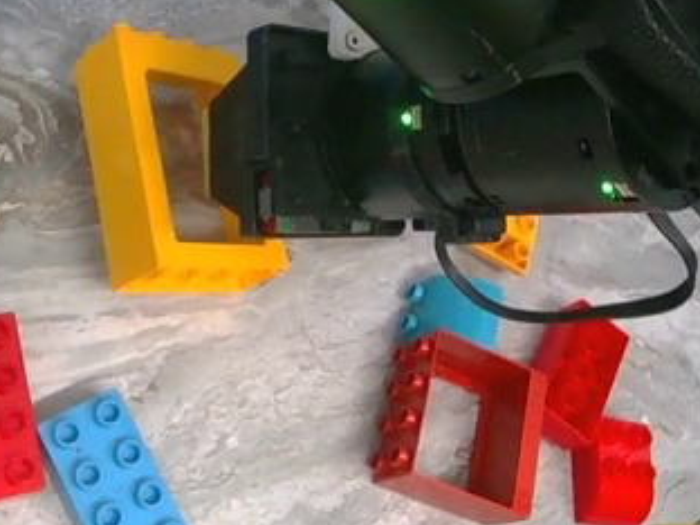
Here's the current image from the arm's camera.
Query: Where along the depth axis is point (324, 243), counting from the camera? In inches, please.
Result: about 15.7 inches
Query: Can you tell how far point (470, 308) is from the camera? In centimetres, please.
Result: about 39.4 centimetres
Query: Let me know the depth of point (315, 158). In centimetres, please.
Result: about 28.1 centimetres
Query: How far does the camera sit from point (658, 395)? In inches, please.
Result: about 18.1 inches
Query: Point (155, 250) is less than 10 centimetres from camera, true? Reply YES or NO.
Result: NO
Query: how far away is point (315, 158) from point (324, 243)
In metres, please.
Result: about 0.121 metres
